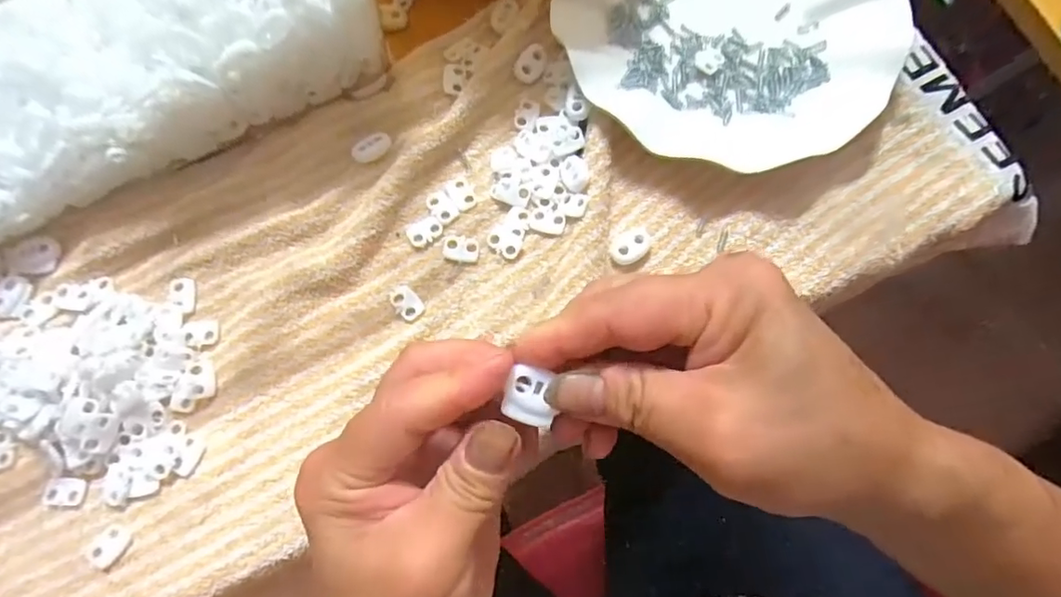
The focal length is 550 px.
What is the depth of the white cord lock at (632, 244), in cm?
28.9
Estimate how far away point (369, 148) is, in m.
0.30
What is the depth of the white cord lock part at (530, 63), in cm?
31.0
